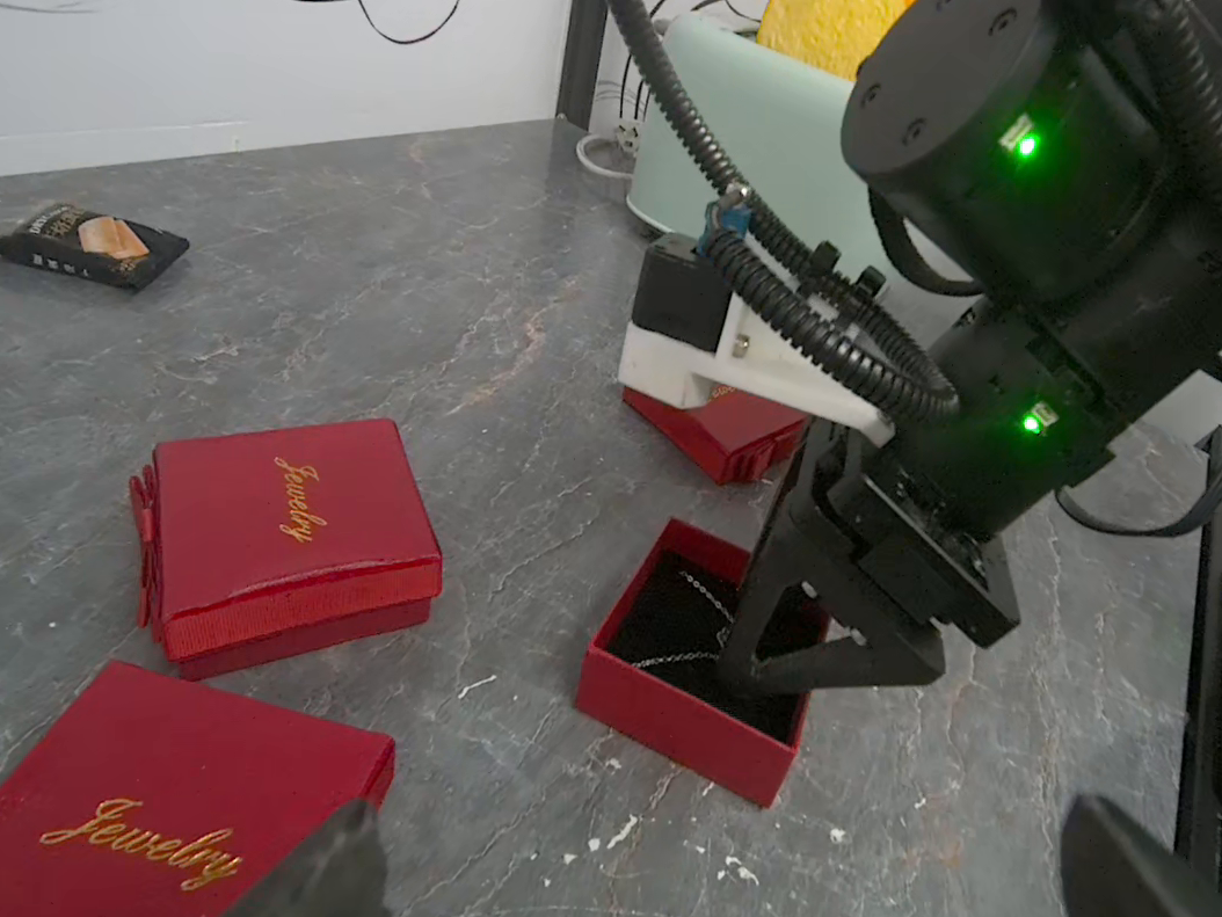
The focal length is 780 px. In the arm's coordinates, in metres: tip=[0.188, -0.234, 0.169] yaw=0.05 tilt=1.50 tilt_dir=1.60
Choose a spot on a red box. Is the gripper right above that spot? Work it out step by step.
Red box: pixel (291, 554)
Where the gripper would land: below the image
Error right in the image ~ -0.119 m
Error up in the image ~ 0.148 m
Image right, in the arm's axes = (cos(yaw), sin(yaw)) = (cos(0.05), sin(0.05)) = (0.999, 0.050)
Image up, in the arm's axes = (-sin(yaw), cos(yaw)) = (-0.050, 0.999)
Move = error right * image right + error up * image up = -0.119 * (0.999, 0.050) + 0.148 * (-0.050, 0.999) = (-0.126, 0.142) m
New position = tip + move = (0.188, -0.234) + (-0.126, 0.142) = (0.062, -0.092) m
Distance to move = sqrt((-0.126)**2 + 0.142**2) = 0.190 m
Lined up (within 0.02 m)? 0.190 >= 0.02, so no
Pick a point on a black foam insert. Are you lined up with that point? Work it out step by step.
Black foam insert: pixel (685, 602)
Where the gripper would land: below the image
Error right in the image ~ 0.024 m
Error up in the image ~ 0.176 m
Image right, in the arm's axes = (cos(yaw), sin(yaw)) = (cos(0.05), sin(0.05)) = (0.999, 0.050)
Image up, in the arm's axes = (-sin(yaw), cos(yaw)) = (-0.050, 0.999)
Move = error right * image right + error up * image up = 0.024 * (0.999, 0.050) + 0.176 * (-0.050, 0.999) = (0.015, 0.177) m
New position = tip + move = (0.188, -0.234) + (0.015, 0.177) = (0.203, -0.057) m
Distance to move = sqrt(0.015**2 + 0.177**2) = 0.178 m
Lined up (within 0.02 m)? 0.178 >= 0.02, so no
